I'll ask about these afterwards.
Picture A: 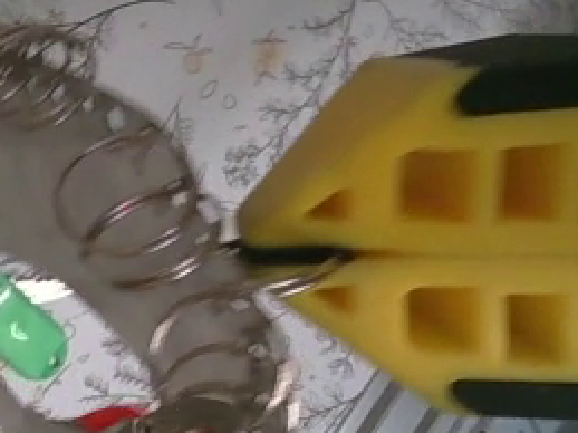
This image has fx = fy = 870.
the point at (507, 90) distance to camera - 4.7 inches
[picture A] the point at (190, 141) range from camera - 13.6 inches
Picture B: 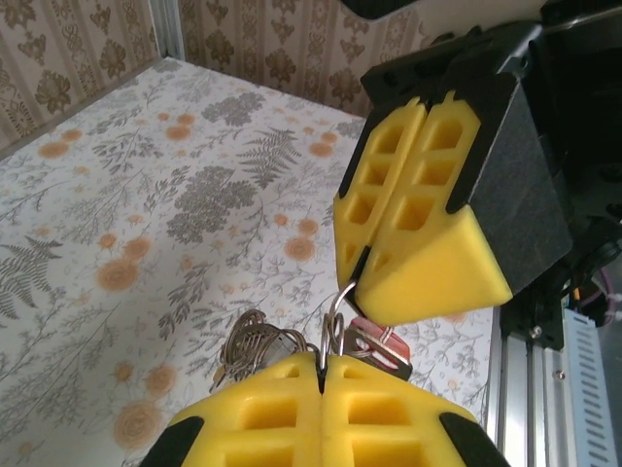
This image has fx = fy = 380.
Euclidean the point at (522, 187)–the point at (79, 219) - 20.8 inches
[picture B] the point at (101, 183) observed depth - 20.9 inches
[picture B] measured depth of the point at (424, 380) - 15.8 inches
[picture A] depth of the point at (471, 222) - 4.9 inches
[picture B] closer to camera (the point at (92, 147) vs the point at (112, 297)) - the point at (112, 297)
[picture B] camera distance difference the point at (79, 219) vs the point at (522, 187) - 15.3 inches
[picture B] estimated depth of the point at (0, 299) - 15.9 inches
